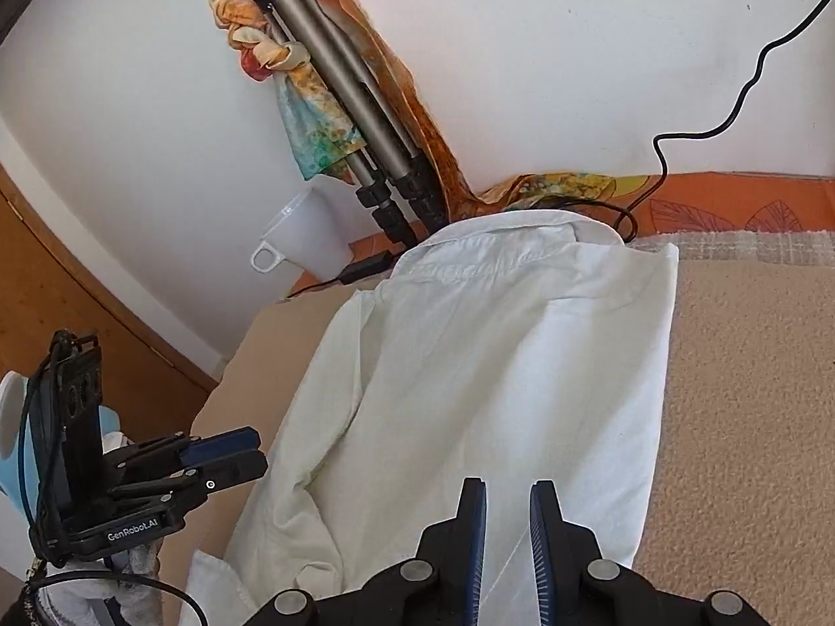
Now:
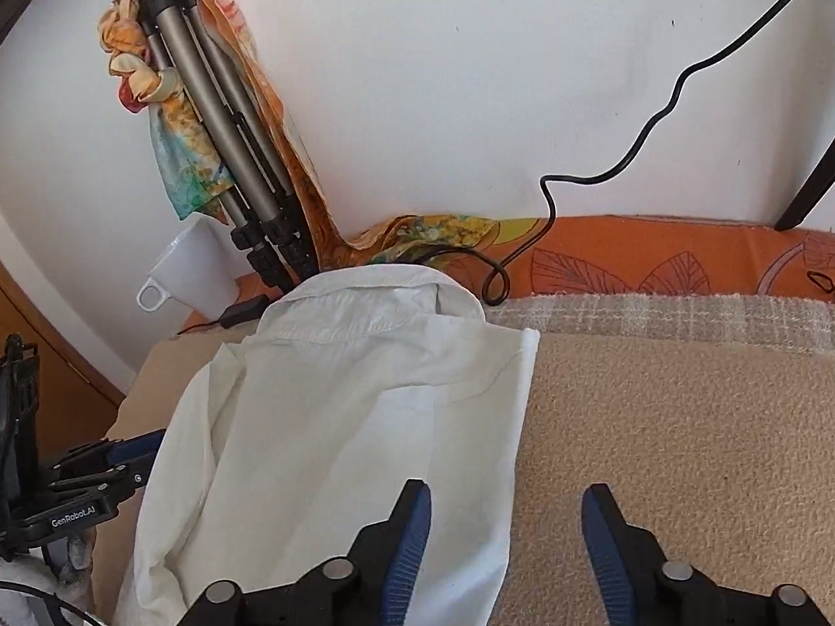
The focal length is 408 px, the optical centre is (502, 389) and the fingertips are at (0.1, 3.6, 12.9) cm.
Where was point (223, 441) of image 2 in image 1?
[371, 365]
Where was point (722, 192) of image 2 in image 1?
[802, 151]
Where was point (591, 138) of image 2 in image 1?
[692, 105]
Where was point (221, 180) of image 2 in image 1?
[355, 140]
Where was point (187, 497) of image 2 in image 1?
[335, 415]
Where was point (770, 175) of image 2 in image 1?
out of view
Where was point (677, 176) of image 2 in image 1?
[764, 139]
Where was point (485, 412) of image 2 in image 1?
[638, 316]
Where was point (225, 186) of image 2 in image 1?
[357, 146]
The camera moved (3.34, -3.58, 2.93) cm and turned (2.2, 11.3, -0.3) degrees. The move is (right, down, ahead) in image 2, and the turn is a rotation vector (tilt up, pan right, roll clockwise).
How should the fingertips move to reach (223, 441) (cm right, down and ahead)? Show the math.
Same point in image 1: (371, 365)
Lens distortion: too large to triangulate
Depth ≈ 18.9 cm
Right of the camera ≈ -15.7 cm
Down from the camera ≈ 2.9 cm
From the fingertips = (right, down, depth) - fingertips = (-15.7, 2.9, 18.9) - (0.1, 3.6, 12.9) = (-15.8, -0.7, 6.0) cm
Would closing now pinch that exact spot? no
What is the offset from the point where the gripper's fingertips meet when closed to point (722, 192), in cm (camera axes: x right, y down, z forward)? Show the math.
Same point in image 1: (802, 151)
Lens distortion: too large to triangulate
Depth ≈ 19.9 cm
Right of the camera ≈ 13.3 cm
Down from the camera ≈ -11.9 cm
From the fingertips = (right, down, depth) - fingertips = (13.3, -11.9, 19.9) - (0.1, 3.6, 12.9) = (13.2, -15.5, 7.0) cm
Would closing now pinch that exact spot? no
